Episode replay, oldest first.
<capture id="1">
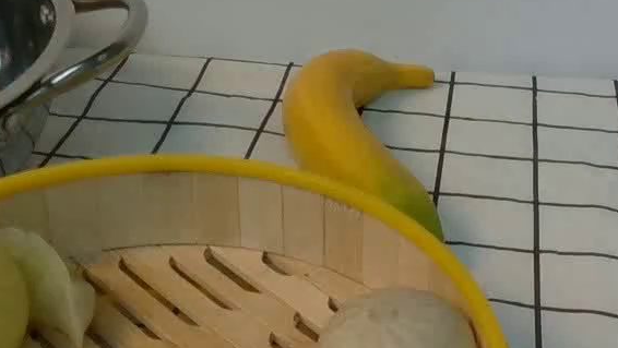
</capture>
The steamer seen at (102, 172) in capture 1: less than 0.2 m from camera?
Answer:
no
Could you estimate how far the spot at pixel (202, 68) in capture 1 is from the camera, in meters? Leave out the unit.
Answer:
0.524
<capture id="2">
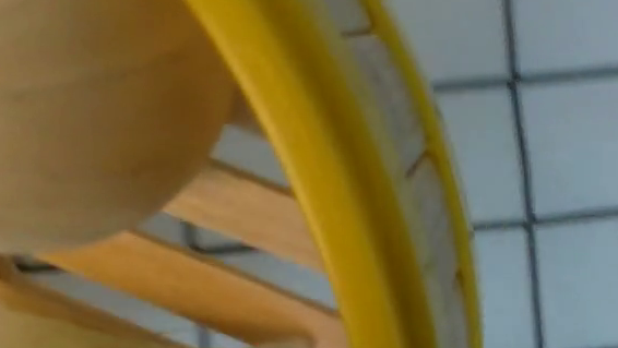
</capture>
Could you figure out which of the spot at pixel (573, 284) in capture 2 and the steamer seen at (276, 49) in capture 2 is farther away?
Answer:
spot at pixel (573, 284) in capture 2
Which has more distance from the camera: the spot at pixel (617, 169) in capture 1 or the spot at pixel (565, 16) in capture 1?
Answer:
spot at pixel (565, 16) in capture 1
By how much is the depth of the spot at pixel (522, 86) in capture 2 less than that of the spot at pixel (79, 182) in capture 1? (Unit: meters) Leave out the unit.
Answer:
0.136
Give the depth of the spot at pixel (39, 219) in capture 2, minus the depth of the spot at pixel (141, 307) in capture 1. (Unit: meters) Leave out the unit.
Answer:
-0.242
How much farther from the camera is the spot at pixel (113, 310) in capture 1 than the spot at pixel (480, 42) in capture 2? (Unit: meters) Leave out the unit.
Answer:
0.107
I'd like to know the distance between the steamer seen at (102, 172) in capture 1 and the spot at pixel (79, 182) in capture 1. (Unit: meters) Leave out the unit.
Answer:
0.010
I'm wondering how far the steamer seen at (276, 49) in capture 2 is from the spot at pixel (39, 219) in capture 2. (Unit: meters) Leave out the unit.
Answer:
0.053
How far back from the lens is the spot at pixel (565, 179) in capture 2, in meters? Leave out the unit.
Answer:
0.254
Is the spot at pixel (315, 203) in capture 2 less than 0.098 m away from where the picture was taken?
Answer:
yes
